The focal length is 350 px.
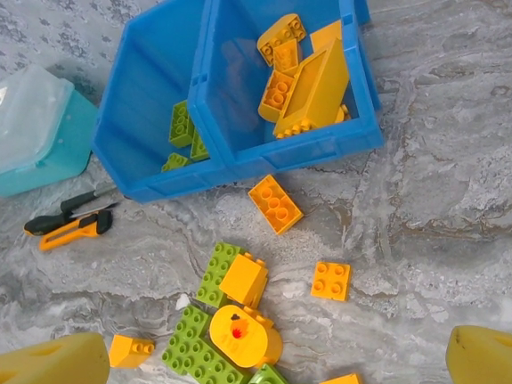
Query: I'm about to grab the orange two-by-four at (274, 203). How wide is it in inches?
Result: 1.2 in
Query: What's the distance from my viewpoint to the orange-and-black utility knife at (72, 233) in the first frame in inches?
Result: 20.1 in
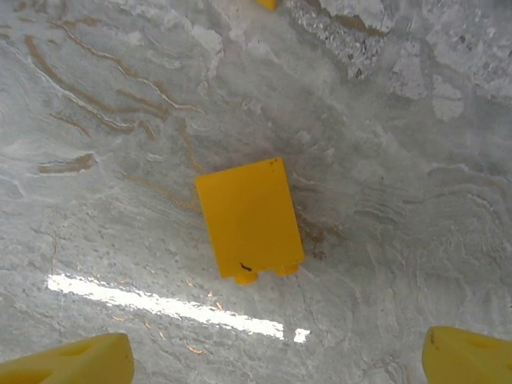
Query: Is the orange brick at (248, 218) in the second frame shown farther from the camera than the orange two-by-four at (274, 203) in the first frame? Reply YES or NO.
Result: NO
